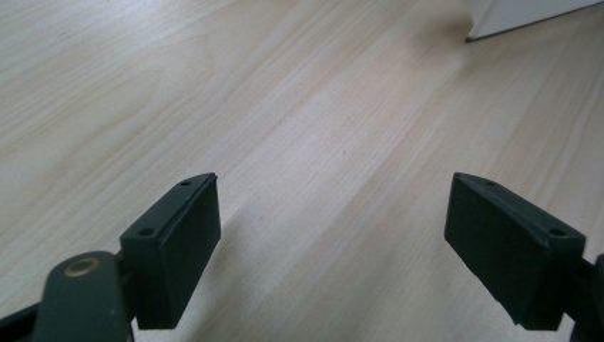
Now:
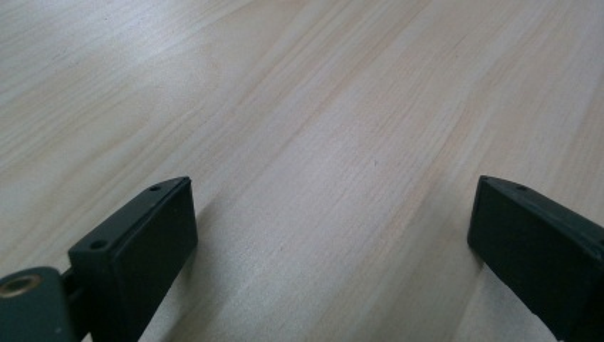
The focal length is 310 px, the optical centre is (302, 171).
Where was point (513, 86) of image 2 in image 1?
[466, 95]
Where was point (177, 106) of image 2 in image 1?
[176, 90]
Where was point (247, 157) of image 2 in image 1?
[235, 140]
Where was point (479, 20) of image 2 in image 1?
[446, 33]
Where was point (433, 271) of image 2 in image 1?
[380, 242]
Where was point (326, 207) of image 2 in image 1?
[300, 186]
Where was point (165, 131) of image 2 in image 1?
[165, 113]
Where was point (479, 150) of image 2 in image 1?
[430, 147]
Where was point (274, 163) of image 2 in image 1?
[258, 147]
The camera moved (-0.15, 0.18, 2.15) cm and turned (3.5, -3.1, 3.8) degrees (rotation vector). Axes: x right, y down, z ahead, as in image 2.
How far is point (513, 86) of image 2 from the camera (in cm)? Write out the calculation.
Same point in image 1: (466, 95)
Lens distortion: small
Corrected for the turn = (466, 95) rotated by (-3.5, 3.1, -3.8) degrees = (481, 101)
Shift in x = 481 - 513 = -32 px
Pixels from centre = 481 - 302 = 179 px
Depth = (focal length × move right - pixels from centre × move ahead) / shift = (310 × (-0.15) - 179 × 2.15) / (-32) = (-46.5 - 384.85) / (-32) = -431.35 / (-32) = 13.5 cm
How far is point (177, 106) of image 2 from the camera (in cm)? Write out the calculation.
Same point in image 1: (176, 90)
Lens distortion: small
Corrected for the turn = (176, 90) rotated by (-3.5, 3.1, -3.8) degrees = (192, 119)
Shift in x = 192 - 177 = 15 px
Pixels from centre = 192 - 302 = -110 px
Depth = (focal length × move right - pixels from centre × move ahead) / shift = (310 × (-0.15) - (-110) × 2.15) / 15 = (-46.5 - (-236.5)) / 15 = 190 / 15 = 12.7 cm
